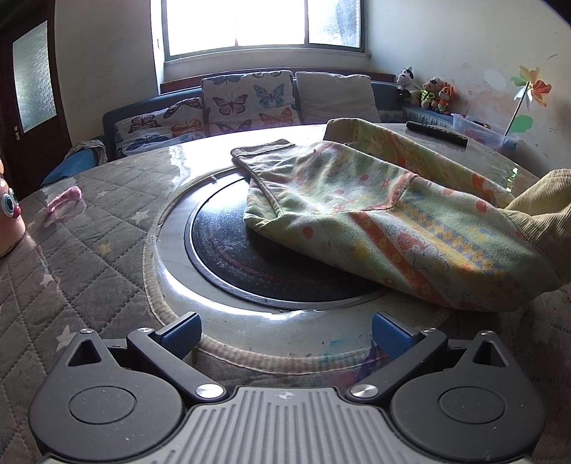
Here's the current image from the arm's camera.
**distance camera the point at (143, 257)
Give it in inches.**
8.3

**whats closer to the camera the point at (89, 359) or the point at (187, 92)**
point at (89, 359)

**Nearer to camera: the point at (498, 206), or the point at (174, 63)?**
point at (498, 206)

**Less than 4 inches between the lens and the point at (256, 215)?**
No

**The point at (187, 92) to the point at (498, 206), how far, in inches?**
71.8

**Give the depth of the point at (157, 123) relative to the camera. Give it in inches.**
54.6

